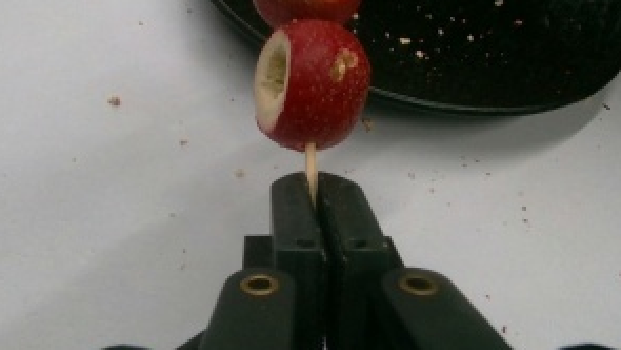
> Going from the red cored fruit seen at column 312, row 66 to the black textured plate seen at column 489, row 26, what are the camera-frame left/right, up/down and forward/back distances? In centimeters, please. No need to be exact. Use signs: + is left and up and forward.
-10, 5, 13
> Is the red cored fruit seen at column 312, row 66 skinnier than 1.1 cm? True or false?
false
